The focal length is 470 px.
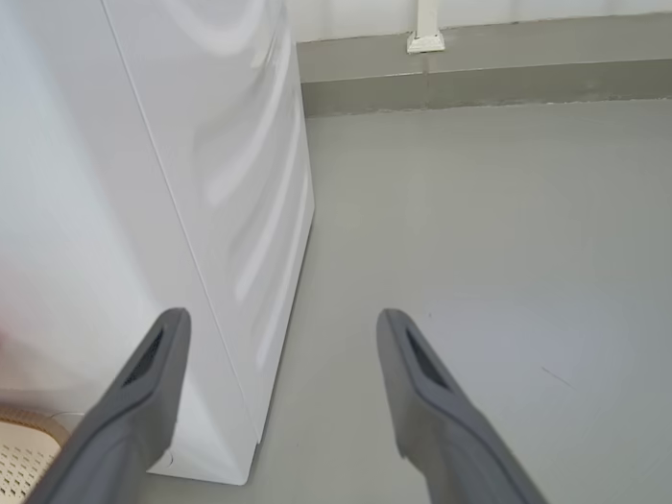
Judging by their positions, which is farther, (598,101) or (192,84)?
(598,101)

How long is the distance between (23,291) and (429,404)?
0.808 ft

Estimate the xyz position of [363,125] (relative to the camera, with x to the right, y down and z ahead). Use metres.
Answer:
(0.050, -0.237, 0.891)

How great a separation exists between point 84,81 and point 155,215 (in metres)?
0.077

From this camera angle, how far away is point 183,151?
25.9 centimetres

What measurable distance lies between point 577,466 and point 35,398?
17.32 inches

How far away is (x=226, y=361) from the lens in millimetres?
338

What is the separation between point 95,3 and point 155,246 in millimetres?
113

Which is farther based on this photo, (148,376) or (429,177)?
(429,177)

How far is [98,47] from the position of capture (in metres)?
0.179

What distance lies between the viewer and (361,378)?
49.7 cm

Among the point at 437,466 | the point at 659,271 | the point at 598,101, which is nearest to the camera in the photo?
the point at 437,466

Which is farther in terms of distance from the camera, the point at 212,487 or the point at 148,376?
the point at 212,487

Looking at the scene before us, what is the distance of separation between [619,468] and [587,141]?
0.528 metres

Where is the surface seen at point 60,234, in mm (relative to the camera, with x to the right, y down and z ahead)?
(-129, -8, 205)

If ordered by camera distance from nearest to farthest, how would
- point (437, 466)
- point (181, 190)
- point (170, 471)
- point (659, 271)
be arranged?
point (437, 466), point (181, 190), point (170, 471), point (659, 271)

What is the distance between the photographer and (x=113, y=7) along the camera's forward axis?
0.188 m

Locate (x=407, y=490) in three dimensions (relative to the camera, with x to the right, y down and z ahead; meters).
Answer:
(0.059, 0.201, 0.412)

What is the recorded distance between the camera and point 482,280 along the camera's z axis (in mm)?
584

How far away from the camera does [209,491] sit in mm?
417

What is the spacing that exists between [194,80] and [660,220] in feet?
1.994

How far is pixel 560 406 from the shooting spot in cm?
46.2

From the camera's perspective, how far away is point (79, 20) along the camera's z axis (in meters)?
0.167
